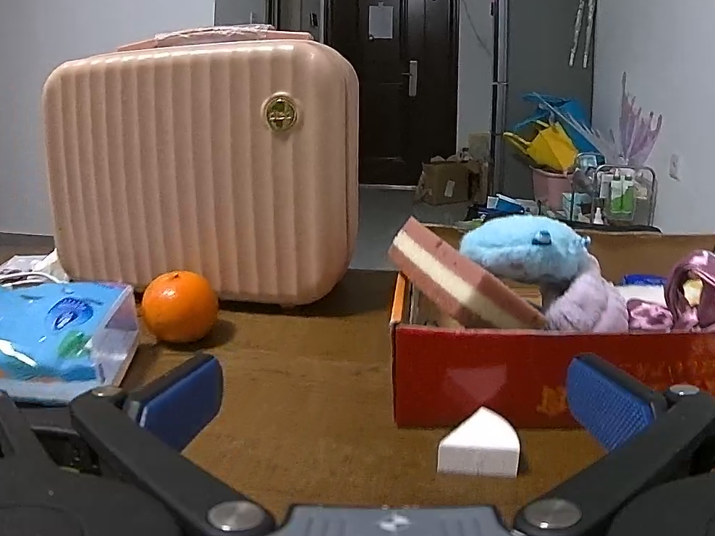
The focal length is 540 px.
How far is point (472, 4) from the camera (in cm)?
448.3
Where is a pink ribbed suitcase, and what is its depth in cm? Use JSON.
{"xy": [192, 151], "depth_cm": 44.0}
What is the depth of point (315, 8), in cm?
443.3
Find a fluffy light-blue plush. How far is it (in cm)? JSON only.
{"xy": [534, 249], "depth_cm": 34.1}
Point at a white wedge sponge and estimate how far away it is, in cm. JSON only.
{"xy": [485, 445], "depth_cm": 27.3}
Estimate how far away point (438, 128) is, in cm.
480.4
